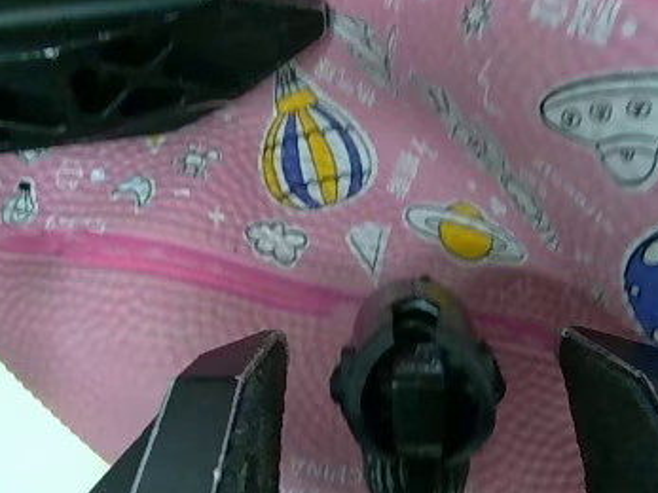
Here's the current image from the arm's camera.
camera depth of pixel <528, 476> (mm): 105
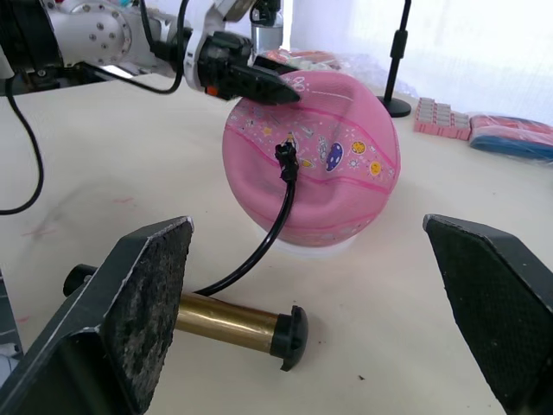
camera depth of pixel <242, 204> (mm): 317
